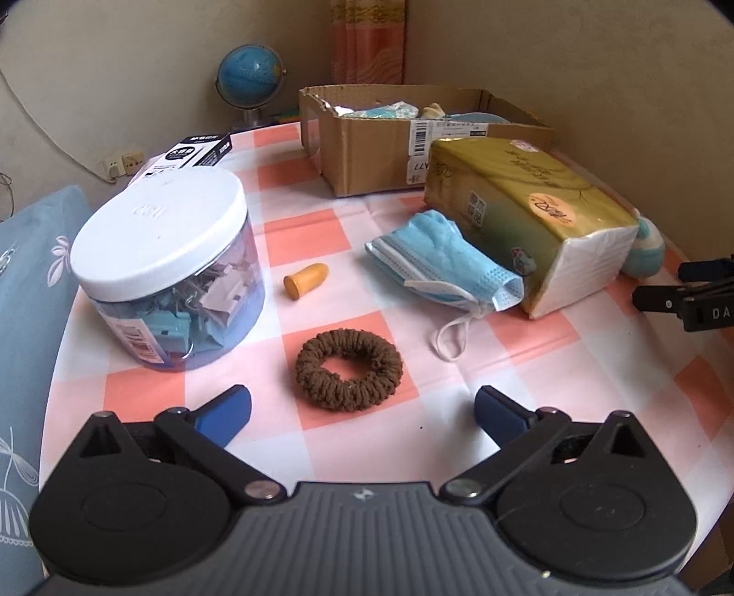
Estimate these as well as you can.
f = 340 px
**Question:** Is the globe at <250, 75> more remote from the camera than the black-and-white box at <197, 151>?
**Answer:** Yep.

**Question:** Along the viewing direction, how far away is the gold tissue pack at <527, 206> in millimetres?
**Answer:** Around 160 millimetres.

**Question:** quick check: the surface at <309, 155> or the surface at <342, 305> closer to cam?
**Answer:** The surface at <342, 305> is closer to the camera.

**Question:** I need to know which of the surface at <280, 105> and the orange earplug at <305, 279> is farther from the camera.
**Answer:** The surface at <280, 105> is the farther one.

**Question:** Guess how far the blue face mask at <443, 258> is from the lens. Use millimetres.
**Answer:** The camera is 172 millimetres from the blue face mask at <443, 258>.

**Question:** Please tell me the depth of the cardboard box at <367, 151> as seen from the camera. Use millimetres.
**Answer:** 236 millimetres from the camera.

